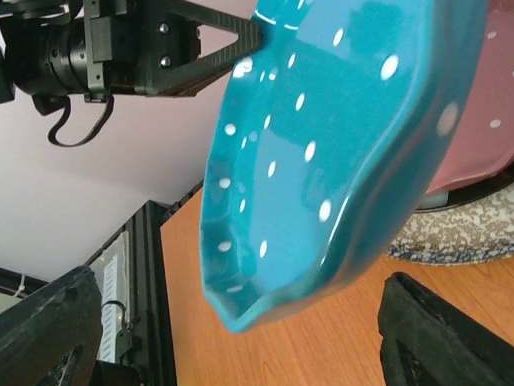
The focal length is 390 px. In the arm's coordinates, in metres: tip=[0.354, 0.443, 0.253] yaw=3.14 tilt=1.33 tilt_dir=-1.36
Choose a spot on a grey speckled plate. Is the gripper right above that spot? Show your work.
Grey speckled plate: at (510, 222)
Spot straight below the gripper: (276, 300)
Offset right in the picture ≈ 0.048 m
Offset up in the picture ≈ 0.107 m
Picture right, in the arm's axes = (cos(yaw), sin(yaw)) = (cos(3.14), sin(3.14)) = (-1.000, 0.002)
Picture up, in the arm's axes = (-sin(yaw), cos(yaw)) = (-0.002, -1.000)
Move = offset right × picture right + offset up × picture up = 0.048 × (-1.000, 0.002) + 0.107 × (-0.002, -1.000) = (-0.048, -0.107) m
Target = tip + move = (0.354, 0.443) + (-0.048, -0.107) = (0.306, 0.336) m
Distance to move = √((-0.048)² + (-0.107)²) = 0.117 m
Lined up (within 0.02 m)? 0.117 ≥ 0.02, so no
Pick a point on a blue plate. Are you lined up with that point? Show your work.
Blue plate: at (339, 116)
Spot straight below the gripper: (276, 300)
Offset right in the picture ≈ 0.028 m
Offset up in the picture ≈ 0.056 m
Picture right, in the arm's axes = (cos(yaw), sin(yaw)) = (cos(3.14), sin(3.14)) = (-1.000, 0.002)
Picture up, in the arm's axes = (-sin(yaw), cos(yaw)) = (-0.002, -1.000)
Move = offset right × picture right + offset up × picture up = 0.028 × (-1.000, 0.002) + 0.056 × (-0.002, -1.000) = (-0.028, -0.056) m
Target = tip + move = (0.354, 0.443) + (-0.028, -0.056) = (0.326, 0.387) m
Distance to move = √((-0.028)² + (-0.056)²) = 0.063 m
Lined up (within 0.02 m)? 0.063 ≥ 0.02, so no
